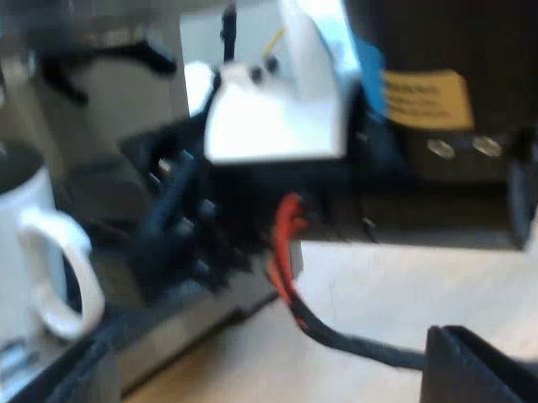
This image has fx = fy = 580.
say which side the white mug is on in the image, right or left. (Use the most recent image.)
left

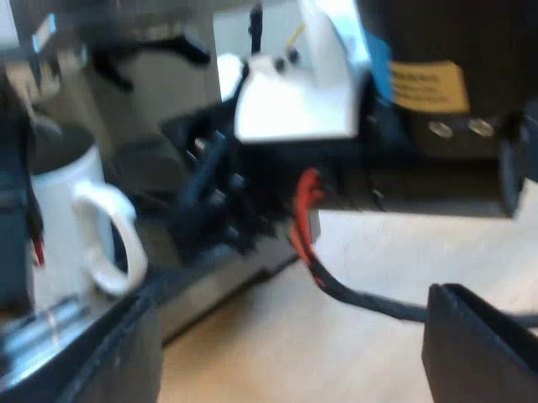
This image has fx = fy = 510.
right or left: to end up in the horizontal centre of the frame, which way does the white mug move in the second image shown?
right

